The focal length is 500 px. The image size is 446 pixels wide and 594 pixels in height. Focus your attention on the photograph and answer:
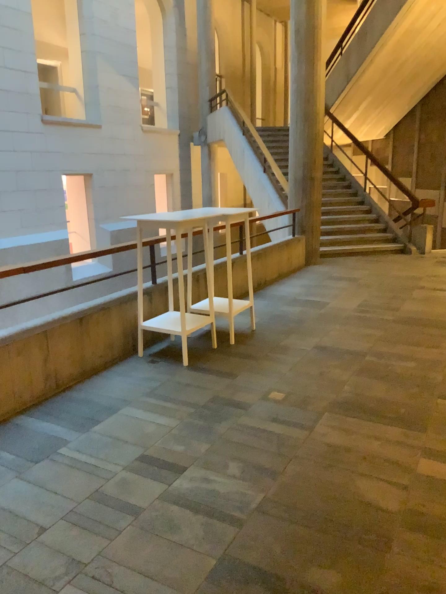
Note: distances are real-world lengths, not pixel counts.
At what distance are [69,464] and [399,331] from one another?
323 cm

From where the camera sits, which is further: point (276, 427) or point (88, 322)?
point (88, 322)

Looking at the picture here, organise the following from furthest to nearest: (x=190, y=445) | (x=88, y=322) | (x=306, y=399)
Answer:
(x=88, y=322)
(x=306, y=399)
(x=190, y=445)

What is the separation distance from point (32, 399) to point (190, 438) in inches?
47.1

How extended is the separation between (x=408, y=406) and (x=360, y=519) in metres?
1.21

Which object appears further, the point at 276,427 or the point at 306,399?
the point at 306,399

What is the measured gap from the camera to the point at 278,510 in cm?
226

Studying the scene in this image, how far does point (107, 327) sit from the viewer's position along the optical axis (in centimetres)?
404

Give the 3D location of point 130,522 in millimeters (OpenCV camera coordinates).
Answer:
(-409, 1030, 2209)

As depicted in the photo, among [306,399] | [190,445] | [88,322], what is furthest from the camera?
[88,322]

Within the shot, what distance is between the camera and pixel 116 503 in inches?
92.0

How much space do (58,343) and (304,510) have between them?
83.0 inches

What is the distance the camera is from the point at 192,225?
159 inches

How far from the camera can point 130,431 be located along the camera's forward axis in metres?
2.98

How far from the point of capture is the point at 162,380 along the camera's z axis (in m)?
3.70

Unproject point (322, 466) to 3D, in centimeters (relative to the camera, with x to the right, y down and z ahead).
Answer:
(53, 92, 259)

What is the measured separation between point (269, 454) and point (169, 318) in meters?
1.81

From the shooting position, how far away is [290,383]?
363cm

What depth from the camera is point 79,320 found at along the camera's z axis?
3.74 meters

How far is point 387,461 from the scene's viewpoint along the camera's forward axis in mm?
2613

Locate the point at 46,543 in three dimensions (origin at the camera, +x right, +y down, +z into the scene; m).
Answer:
(-0.74, 1.06, 2.09)

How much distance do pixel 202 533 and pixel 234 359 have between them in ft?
6.64
